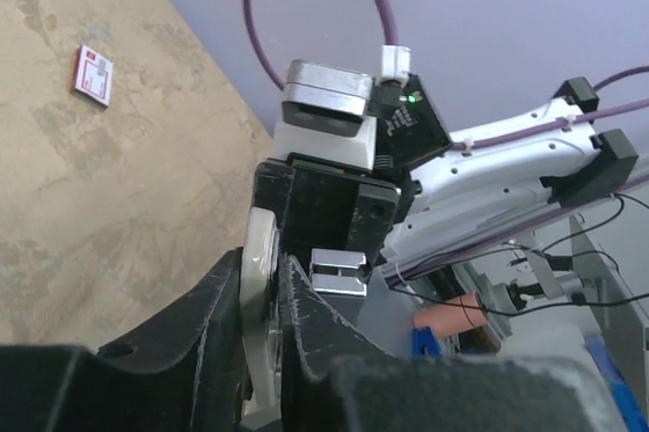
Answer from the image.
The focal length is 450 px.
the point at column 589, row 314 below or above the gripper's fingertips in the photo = below
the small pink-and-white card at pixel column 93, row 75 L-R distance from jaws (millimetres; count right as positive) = -196
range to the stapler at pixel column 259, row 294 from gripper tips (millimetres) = 25
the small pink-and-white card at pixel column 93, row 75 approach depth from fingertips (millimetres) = 332
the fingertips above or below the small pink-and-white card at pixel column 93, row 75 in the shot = below
